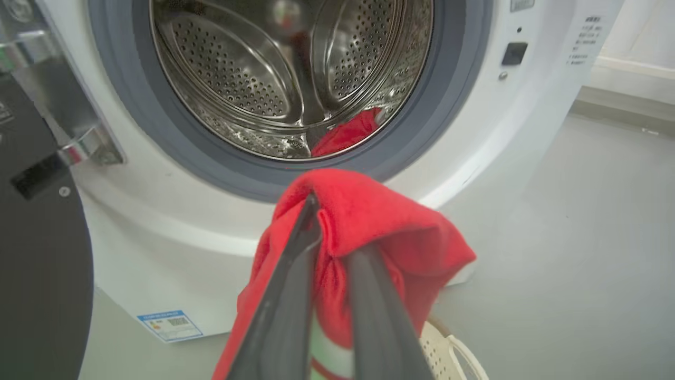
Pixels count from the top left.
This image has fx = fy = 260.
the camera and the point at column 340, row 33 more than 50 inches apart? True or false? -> False.
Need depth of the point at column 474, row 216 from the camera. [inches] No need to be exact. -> 16
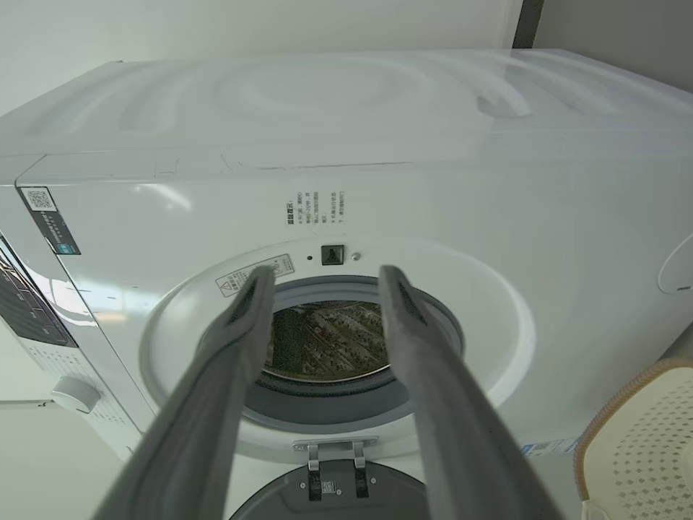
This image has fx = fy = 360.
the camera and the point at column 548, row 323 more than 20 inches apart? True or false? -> False.
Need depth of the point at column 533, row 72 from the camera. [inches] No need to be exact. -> 22
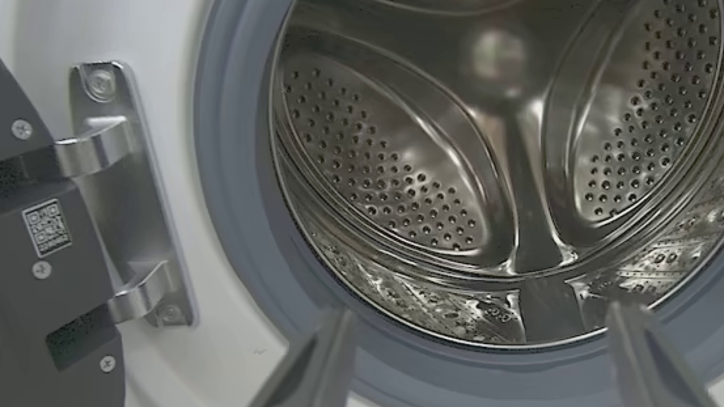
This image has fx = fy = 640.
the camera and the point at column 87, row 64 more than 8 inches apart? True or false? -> True.
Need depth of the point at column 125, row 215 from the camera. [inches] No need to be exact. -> 14
